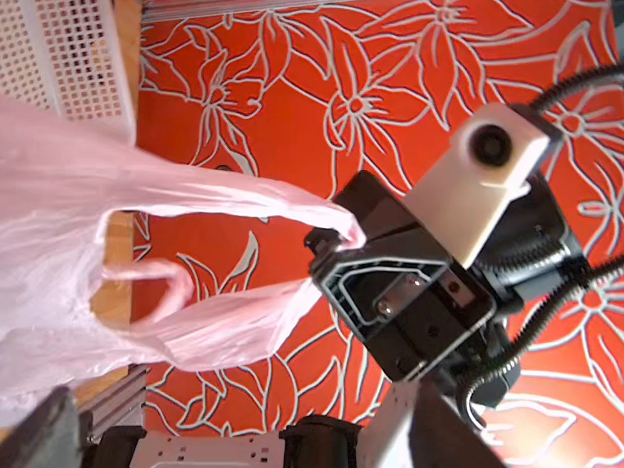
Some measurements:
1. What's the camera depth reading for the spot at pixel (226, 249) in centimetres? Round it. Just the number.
87
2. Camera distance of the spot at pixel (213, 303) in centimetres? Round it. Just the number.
20
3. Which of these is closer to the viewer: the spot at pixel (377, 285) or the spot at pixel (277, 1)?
spot at pixel (377, 285)
